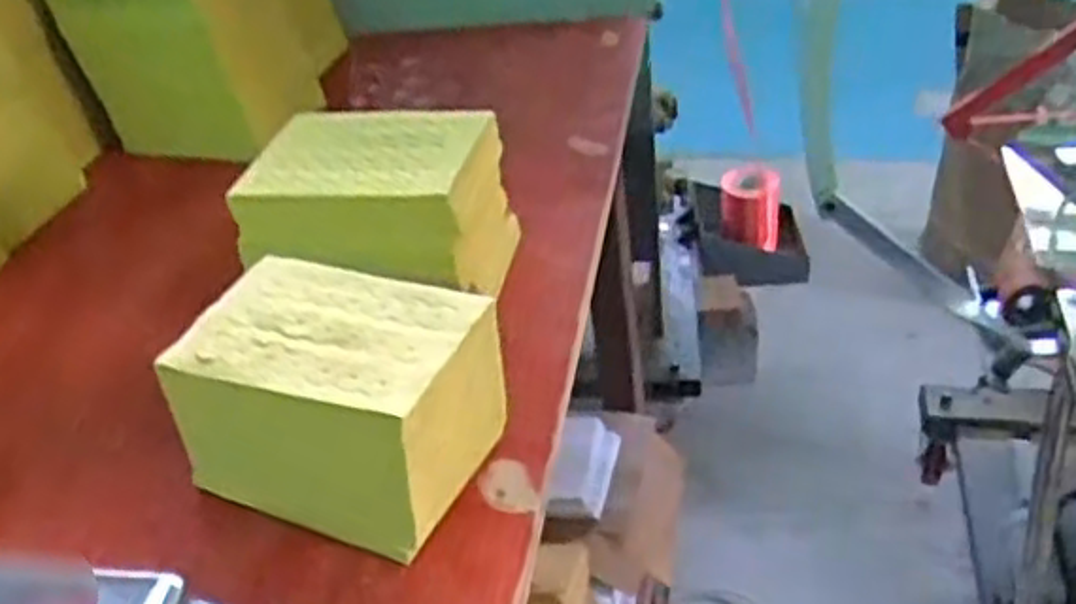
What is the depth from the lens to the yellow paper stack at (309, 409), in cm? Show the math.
Edge pixels: (167, 405), (507, 405)
Real size across the view ~ 19.8 cm
Apparent size = 507 - 167 = 340 px
Focal length ~ 1050 px
Depth = focal length * real size / apparent size = 1050 * 19.8 / 340 = 61.1 cm
